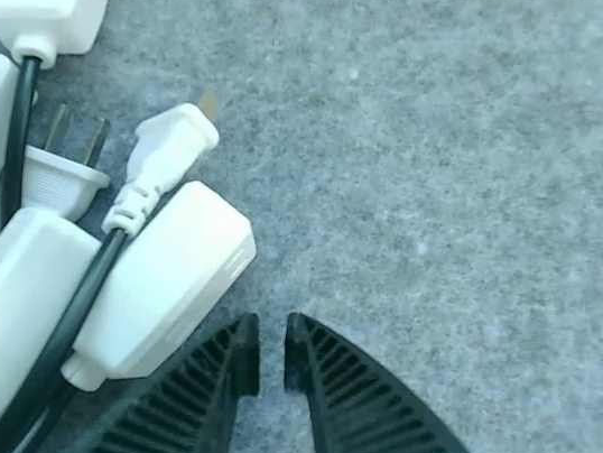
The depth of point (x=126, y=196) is 12.6 centimetres.
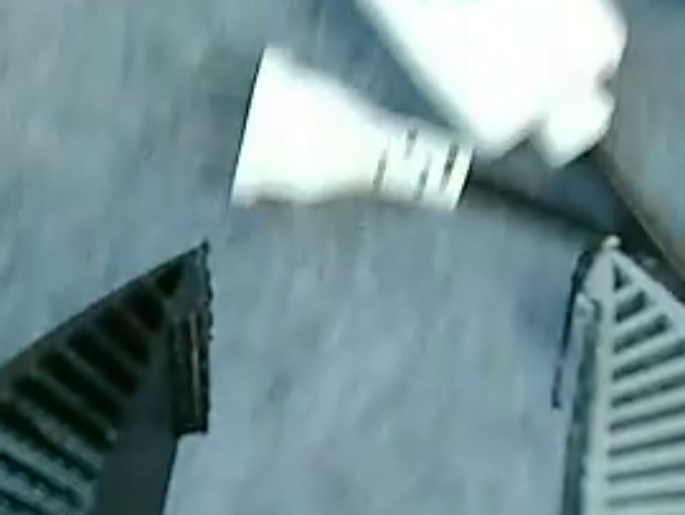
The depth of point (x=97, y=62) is 20.7 centimetres.
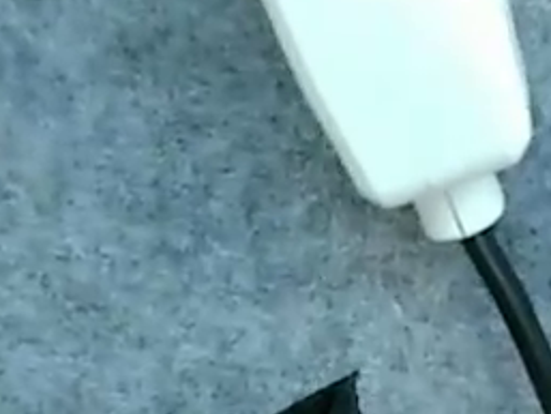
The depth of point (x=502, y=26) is 9.4 centimetres.
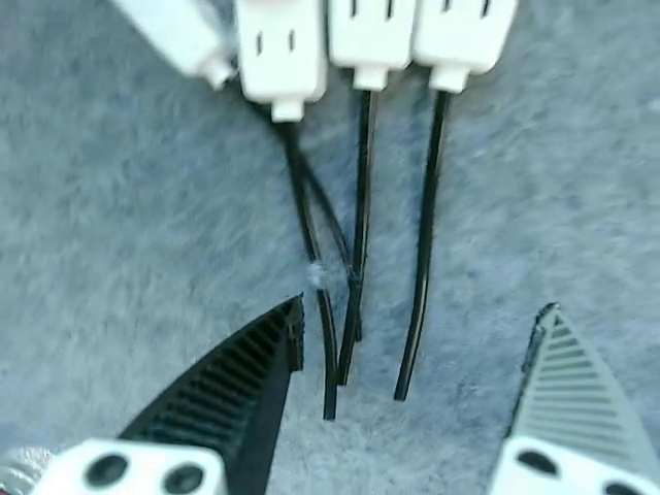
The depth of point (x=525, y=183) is 18.5 centimetres.
